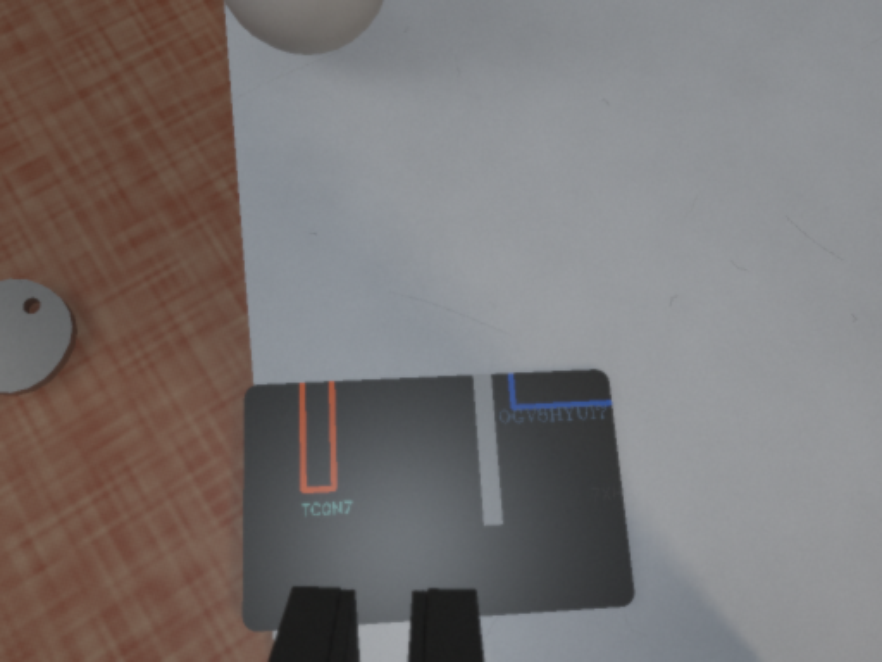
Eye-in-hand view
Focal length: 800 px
How far does the hand have to reach forward to get level with the card? A rough figure will do. Write numbers in words. Two inches.
vertical offset, wrist-cam image, gripper line to the spot at pixel <626, 211>
A rough figure will do. Write numbers in words. Up one inch.
How deep is the spot at pixel <626, 211> relative to the fingertips, in the gripper's pointing direction? A rough figure will do. Write numbers in words. Four inches.
Does the spot at pixel <247, 362> appear on the left or right relative to the tool tip? Left.
Is the spot at pixel <696, 416> to your left, gripper-wise? Reply YES or NO. NO.
I need to center on the spot at pixel <626, 211>. Shift left or right? Right.
Is the spot at pixel <696, 416> beyond where the jaws end up after a 5 inches advance along their pointing direction? Reply YES or NO. NO.
